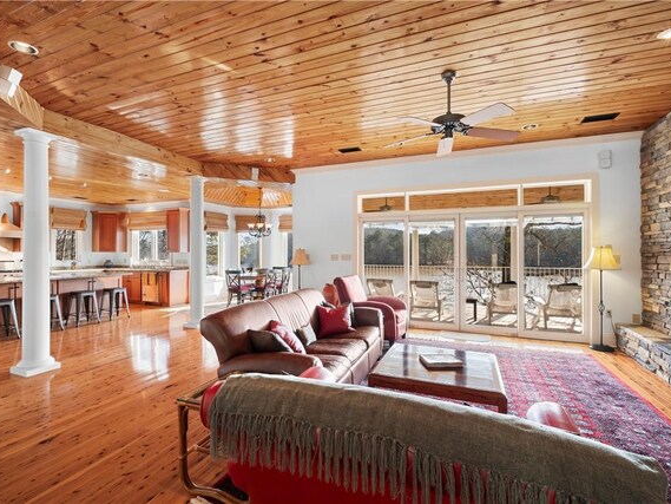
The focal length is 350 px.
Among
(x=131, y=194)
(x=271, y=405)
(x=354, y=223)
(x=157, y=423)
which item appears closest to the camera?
(x=271, y=405)

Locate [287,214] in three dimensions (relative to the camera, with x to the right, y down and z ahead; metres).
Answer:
(-1.42, -1.10, 10.19)

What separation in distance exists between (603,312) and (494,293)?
55.6 inches

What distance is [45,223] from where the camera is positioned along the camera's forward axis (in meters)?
3.93

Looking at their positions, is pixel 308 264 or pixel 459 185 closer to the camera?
pixel 459 185

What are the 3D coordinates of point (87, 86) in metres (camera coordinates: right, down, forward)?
(-2.36, -1.57, 3.28)

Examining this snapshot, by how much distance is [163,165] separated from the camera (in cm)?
546

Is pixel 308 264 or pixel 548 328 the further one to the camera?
pixel 308 264

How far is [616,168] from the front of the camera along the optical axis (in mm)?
5003

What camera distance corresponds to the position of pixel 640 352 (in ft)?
13.9

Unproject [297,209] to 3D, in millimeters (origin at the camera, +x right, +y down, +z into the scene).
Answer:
(-756, -843, 6952)

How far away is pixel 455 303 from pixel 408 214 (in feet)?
5.68

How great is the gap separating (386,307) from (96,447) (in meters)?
3.44

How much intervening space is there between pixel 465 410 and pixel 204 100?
3.76 metres

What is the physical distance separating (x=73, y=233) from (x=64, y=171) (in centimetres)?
403

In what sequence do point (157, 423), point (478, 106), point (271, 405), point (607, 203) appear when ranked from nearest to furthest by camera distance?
point (271, 405) < point (157, 423) < point (478, 106) < point (607, 203)

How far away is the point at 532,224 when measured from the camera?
217 inches

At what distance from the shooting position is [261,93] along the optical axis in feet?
11.6

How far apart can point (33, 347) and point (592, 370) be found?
6.28 m

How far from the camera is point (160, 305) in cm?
854

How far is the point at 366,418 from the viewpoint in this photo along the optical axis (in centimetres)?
112

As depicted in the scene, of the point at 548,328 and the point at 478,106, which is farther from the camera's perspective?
the point at 548,328

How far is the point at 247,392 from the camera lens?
1.32 m
